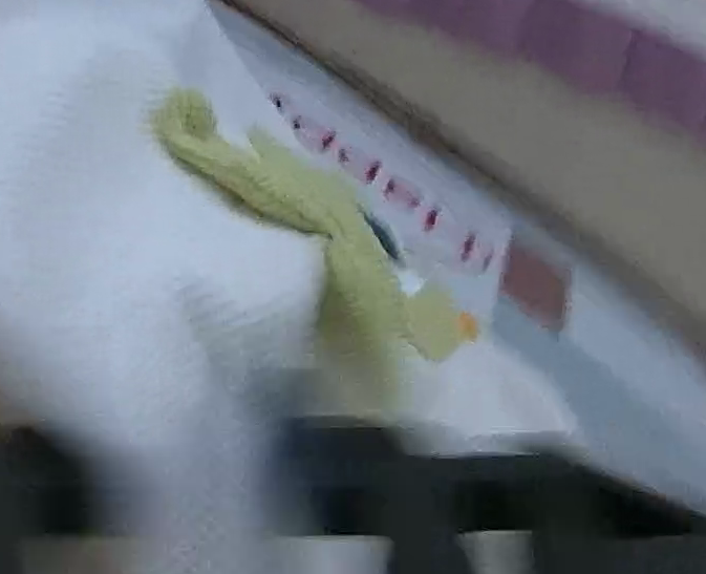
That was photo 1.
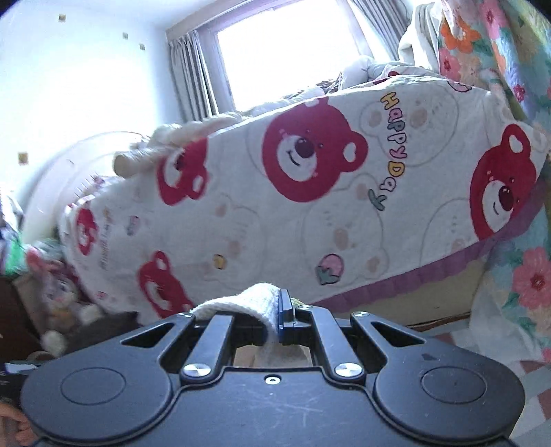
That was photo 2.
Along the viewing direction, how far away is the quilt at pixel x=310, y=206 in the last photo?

roughly 55.1 centimeters

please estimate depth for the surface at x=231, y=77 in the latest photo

roughly 255.5 centimeters

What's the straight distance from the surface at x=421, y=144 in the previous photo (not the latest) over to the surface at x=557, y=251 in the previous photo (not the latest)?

roughly 10.5 centimeters

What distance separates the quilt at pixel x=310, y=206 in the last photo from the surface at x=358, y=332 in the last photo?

roughly 48.7 centimeters

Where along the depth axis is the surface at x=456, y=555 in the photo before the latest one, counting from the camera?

roughly 6.8 centimeters

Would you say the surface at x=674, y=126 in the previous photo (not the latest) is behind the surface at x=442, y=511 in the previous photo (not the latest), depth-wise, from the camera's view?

yes

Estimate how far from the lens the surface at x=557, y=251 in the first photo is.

roughly 45.4 centimeters

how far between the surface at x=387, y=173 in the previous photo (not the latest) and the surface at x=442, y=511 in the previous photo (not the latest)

roughly 35.0 centimeters

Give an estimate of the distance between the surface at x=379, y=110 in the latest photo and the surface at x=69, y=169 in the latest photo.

roughly 176.0 centimeters

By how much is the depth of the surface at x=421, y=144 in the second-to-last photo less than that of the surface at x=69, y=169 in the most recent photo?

80.0 centimeters

